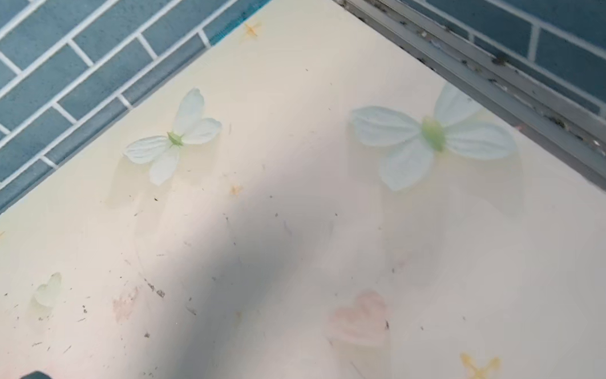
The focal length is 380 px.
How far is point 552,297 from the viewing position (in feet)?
0.772

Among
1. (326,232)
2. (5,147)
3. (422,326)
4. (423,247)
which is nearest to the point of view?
(422,326)

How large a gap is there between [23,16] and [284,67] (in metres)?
0.267

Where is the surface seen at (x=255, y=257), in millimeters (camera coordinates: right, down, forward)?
(-38, 49, 295)

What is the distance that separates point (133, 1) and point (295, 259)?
0.322 metres

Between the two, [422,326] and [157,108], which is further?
[157,108]

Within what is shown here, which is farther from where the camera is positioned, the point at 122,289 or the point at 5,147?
the point at 5,147

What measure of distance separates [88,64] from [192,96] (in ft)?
0.429

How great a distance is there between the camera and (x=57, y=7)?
0.364 metres

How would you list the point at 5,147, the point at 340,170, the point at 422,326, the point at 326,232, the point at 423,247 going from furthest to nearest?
the point at 5,147, the point at 340,170, the point at 326,232, the point at 423,247, the point at 422,326

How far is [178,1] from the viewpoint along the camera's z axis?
430mm

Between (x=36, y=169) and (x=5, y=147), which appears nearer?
(x=5, y=147)

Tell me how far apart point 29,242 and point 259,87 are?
0.297 meters

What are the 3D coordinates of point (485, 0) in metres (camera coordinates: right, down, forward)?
(0.145, -0.145, 0.353)

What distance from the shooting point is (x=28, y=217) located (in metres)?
0.402

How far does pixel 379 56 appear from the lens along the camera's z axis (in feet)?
1.183

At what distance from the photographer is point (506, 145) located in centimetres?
28.6

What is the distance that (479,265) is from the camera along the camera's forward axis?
253 millimetres

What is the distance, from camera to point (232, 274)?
293 millimetres

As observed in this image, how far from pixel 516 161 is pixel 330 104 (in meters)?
0.144

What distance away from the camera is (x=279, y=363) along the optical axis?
25.1cm

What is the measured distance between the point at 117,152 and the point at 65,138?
0.105 m

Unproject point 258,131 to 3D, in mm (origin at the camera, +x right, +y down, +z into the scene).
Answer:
(-44, -50, 360)
